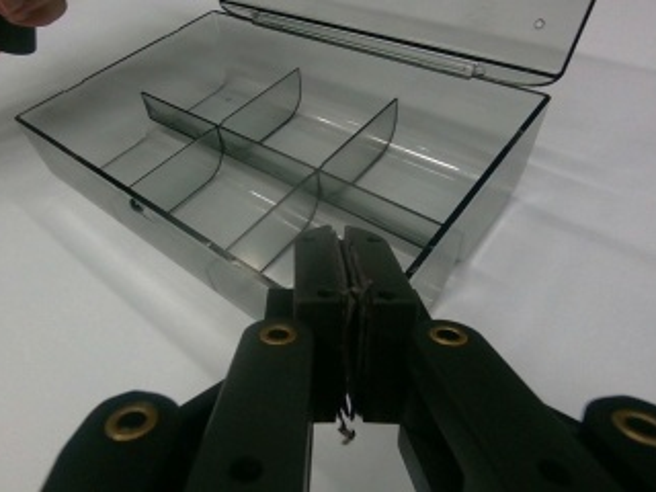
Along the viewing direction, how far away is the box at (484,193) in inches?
5.7
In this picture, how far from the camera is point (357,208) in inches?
7.0
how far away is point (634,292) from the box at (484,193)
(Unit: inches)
2.7
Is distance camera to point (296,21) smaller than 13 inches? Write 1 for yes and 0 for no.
1
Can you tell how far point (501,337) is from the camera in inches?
6.1
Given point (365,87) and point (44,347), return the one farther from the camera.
point (365,87)
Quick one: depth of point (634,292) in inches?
6.5
